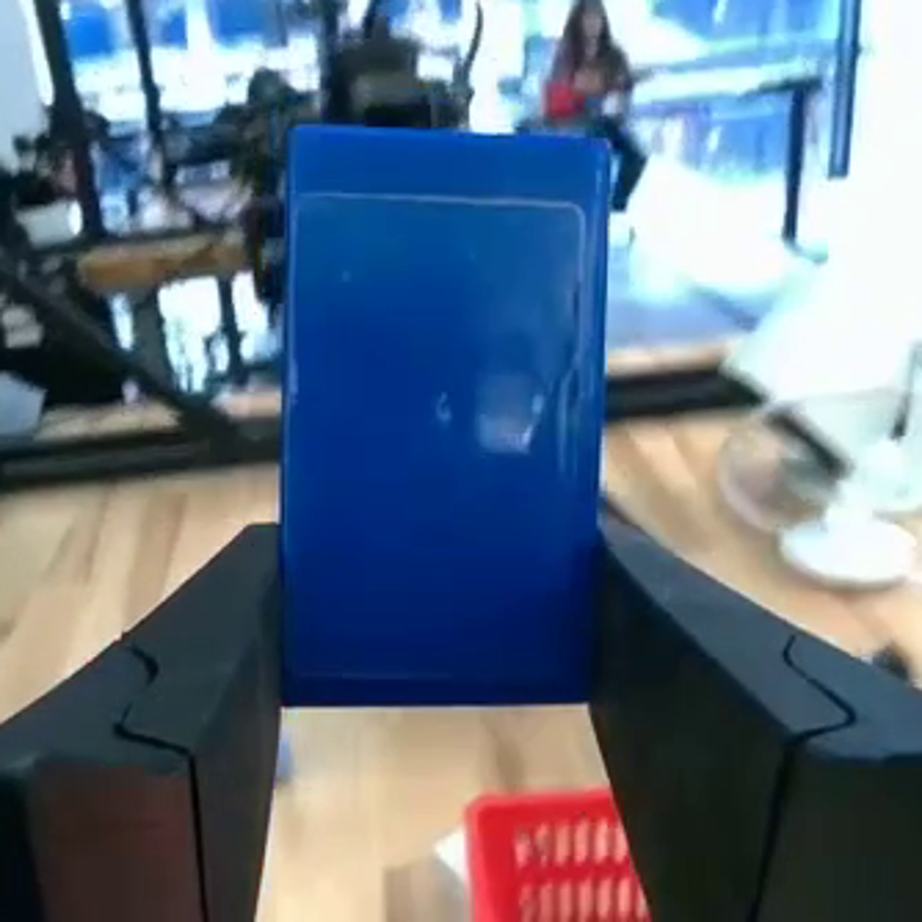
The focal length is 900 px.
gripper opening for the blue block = 3.6 cm
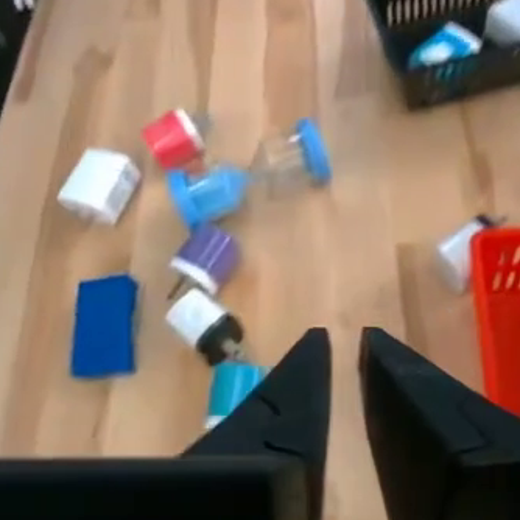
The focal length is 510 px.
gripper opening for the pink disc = 3.7 cm
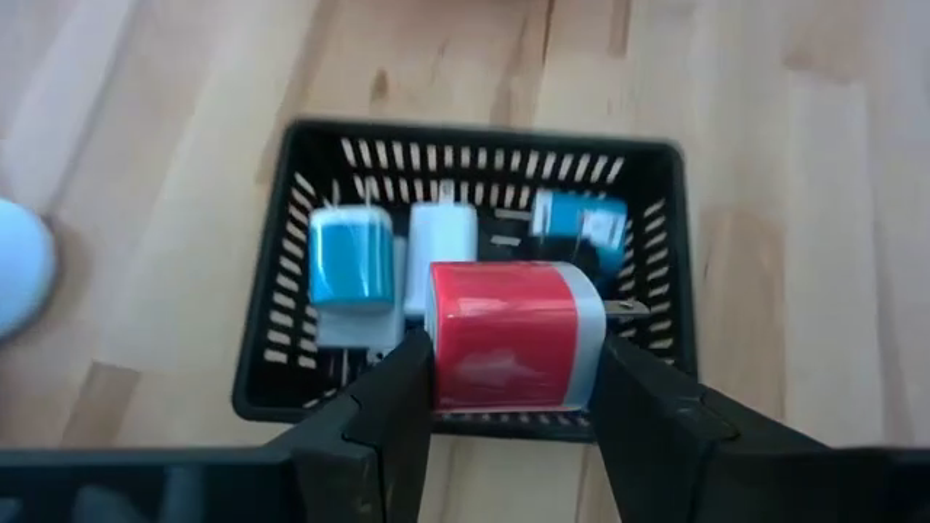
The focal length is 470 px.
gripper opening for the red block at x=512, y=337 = 3.5 cm
